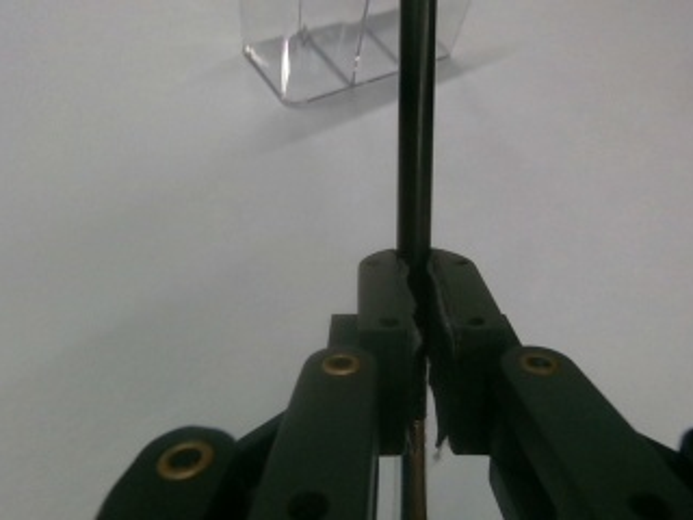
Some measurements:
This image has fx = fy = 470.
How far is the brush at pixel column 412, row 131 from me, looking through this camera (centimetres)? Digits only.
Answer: 8.6
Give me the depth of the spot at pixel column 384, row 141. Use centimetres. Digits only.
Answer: 26.0
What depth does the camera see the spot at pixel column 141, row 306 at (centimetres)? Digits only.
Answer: 19.3
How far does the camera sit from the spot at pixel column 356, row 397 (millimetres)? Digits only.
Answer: 64
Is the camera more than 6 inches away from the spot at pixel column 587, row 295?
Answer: Yes.
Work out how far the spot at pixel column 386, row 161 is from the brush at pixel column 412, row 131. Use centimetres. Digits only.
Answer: 17.0
